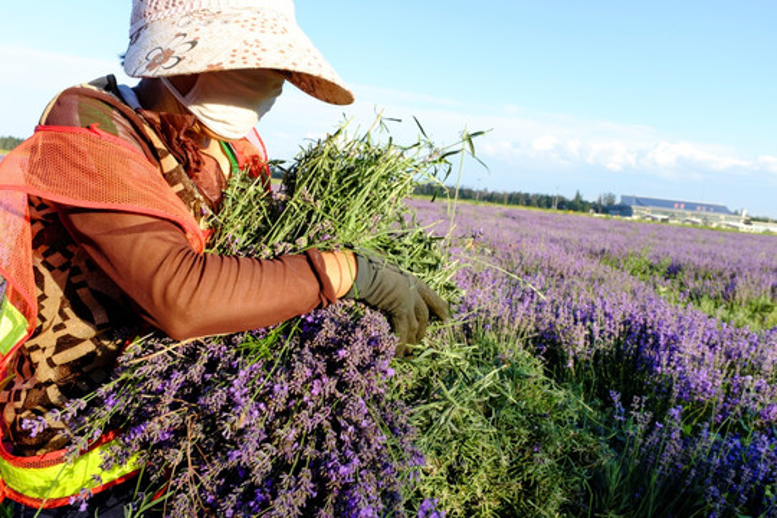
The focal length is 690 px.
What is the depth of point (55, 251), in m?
0.982
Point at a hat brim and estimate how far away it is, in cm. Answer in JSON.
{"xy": [233, 49], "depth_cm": 95.8}
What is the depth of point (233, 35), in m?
0.971
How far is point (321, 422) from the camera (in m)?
0.930
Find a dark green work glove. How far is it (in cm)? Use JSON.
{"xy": [397, 298], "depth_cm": 103.6}
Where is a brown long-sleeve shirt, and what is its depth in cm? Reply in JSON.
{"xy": [171, 256], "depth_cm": 88.6}
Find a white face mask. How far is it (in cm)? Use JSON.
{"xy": [230, 100], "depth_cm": 106.3}
